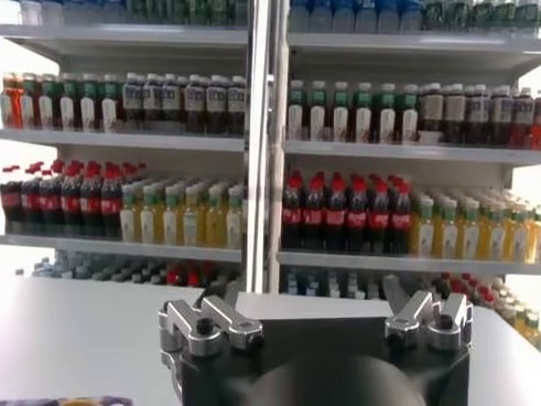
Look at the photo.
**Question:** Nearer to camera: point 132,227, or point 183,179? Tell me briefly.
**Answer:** Looks like point 132,227.

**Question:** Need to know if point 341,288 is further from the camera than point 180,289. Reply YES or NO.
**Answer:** YES

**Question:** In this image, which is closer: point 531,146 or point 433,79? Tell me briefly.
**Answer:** The closer one is point 531,146.

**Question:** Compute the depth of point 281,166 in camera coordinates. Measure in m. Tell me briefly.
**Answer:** About 1.18 metres from the camera.

